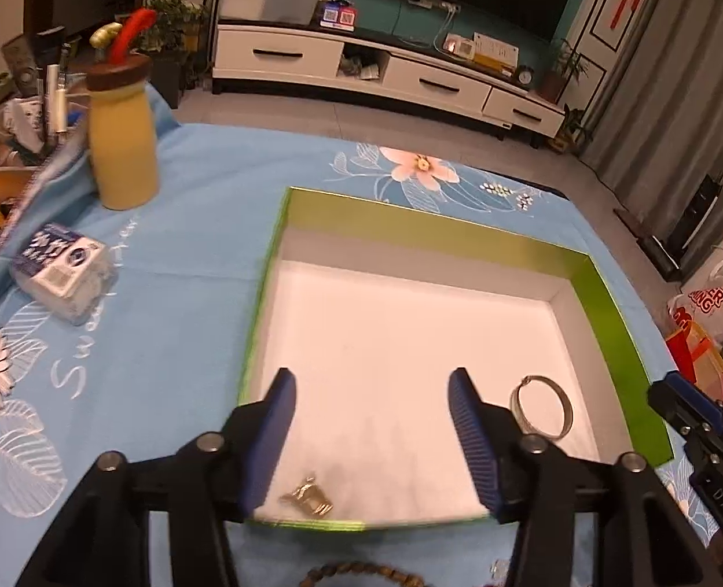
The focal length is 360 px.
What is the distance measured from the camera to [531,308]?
1.055 feet

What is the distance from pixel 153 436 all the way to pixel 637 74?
299.6 centimetres

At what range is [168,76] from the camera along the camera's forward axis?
3.854 feet

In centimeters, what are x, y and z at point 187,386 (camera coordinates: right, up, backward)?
(-11.0, -5.9, -20.1)

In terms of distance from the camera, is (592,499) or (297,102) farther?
(297,102)

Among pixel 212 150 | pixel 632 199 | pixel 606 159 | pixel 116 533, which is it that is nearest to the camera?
pixel 116 533

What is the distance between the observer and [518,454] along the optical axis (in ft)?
0.224

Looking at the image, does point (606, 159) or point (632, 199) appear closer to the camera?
point (632, 199)

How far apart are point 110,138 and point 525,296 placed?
16.29 inches

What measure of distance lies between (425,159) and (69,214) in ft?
1.418

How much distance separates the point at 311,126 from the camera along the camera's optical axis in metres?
1.421

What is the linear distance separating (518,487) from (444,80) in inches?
76.10

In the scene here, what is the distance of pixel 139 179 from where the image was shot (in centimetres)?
27.4

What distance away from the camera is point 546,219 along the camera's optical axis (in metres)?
0.462

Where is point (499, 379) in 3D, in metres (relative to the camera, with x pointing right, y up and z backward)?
(0.109, -0.068, -0.261)

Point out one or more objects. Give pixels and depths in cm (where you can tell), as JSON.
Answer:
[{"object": "brown cap", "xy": [118, 73], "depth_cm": 19.1}, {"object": "white printed pack", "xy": [63, 270]}, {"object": "white floor", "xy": [587, 176], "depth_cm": 206.4}, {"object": "blue flowered cloth", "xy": [184, 218], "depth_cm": 29.2}]

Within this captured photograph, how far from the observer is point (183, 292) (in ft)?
0.800

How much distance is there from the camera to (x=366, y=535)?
170 millimetres
